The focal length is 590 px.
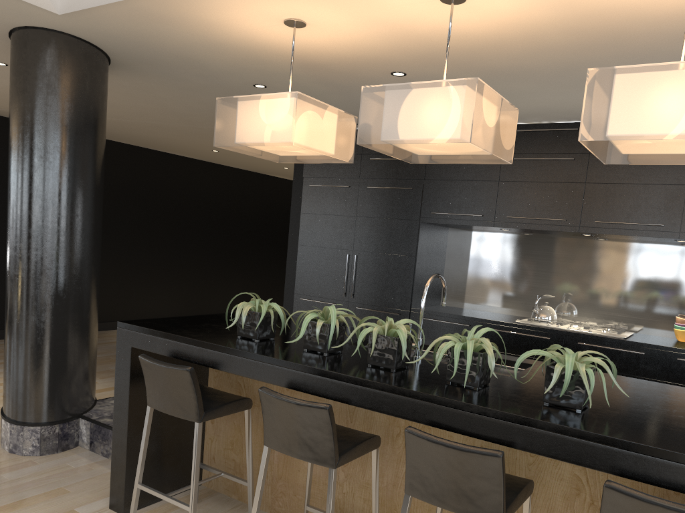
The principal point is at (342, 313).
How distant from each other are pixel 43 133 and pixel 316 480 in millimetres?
2722

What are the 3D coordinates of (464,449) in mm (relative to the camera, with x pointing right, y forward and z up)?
(413, 1996, -461)

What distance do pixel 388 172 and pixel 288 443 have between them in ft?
12.5

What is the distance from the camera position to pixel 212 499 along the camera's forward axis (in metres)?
3.54

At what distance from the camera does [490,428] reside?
208 centimetres

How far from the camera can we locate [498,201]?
16.9ft

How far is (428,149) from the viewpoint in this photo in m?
2.80

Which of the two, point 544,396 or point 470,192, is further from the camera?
point 470,192

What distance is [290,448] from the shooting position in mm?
2496

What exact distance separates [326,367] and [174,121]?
194 inches

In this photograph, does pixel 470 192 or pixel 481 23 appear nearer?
pixel 481 23

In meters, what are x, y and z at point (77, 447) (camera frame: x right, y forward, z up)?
(-1.87, 4.17, -0.95)

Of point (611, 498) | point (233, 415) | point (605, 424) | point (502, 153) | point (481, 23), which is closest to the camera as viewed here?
point (611, 498)

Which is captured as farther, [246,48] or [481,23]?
[246,48]

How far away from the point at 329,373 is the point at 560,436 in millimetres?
933

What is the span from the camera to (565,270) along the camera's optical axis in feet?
18.2

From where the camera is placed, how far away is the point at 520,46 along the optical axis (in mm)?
3198

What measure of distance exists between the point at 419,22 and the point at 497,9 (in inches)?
16.3

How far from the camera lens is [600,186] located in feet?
15.4

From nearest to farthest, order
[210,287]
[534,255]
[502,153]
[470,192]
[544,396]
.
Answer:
[544,396], [502,153], [470,192], [534,255], [210,287]

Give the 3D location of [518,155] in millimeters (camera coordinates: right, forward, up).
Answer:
(1499, 5042, 1348)

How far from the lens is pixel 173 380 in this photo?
111 inches

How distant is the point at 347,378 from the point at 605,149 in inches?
58.7
